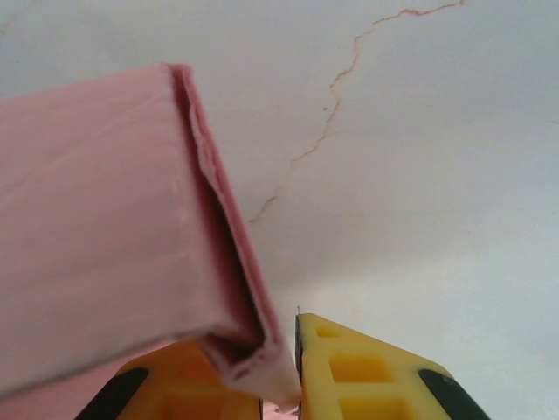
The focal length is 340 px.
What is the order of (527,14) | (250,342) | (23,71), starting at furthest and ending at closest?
(527,14)
(23,71)
(250,342)

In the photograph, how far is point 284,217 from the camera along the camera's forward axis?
0.13 meters

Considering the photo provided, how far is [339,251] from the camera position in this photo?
0.14 m

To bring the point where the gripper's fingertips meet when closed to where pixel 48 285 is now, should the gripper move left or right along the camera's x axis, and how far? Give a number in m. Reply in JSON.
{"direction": "left", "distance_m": 0.090}

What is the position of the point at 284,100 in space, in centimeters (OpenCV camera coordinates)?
(0.3, -4.3, 13.5)

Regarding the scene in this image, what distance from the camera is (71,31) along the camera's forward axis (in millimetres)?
128

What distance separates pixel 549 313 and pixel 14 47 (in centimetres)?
23.7

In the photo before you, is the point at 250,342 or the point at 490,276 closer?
the point at 250,342

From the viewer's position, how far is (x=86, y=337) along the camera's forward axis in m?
0.13

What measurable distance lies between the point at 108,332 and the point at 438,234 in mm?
135

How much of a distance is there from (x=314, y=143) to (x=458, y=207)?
6.6 cm

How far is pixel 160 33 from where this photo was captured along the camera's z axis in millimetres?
131

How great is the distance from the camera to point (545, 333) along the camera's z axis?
0.14 meters

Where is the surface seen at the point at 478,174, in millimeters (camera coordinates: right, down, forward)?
(84, -15, 142)

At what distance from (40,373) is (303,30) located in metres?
0.16

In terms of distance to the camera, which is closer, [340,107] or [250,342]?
[250,342]

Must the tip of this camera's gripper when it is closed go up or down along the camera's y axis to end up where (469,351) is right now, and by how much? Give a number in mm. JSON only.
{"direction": "down", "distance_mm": 24}

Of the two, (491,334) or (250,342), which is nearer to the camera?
(250,342)

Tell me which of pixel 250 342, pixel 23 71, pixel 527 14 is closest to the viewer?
pixel 250 342

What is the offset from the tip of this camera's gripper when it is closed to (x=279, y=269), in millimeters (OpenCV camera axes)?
(-1, -11, 39)

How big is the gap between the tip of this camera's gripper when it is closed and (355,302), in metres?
0.05

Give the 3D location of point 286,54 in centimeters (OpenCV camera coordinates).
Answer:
(0.3, -6.2, 13.6)

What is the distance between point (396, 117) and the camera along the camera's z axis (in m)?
0.14

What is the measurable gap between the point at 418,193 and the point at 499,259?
0.146 ft

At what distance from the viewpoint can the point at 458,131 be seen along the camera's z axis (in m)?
0.14

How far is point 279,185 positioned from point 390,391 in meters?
0.09

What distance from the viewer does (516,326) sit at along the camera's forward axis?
0.466 ft
